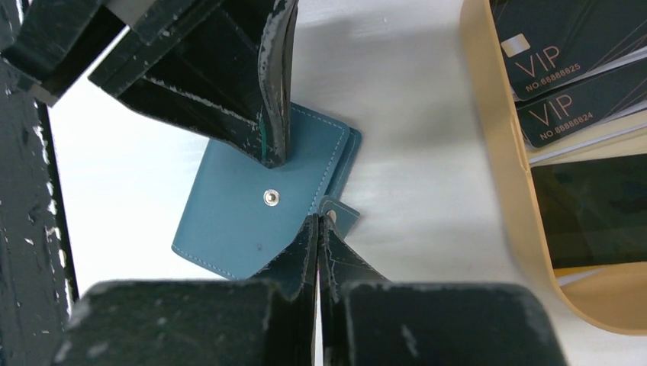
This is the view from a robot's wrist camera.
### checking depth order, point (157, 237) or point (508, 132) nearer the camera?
point (508, 132)

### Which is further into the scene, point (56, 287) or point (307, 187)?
point (56, 287)

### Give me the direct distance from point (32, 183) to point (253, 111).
18.1 centimeters

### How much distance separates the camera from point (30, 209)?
21.4 centimeters

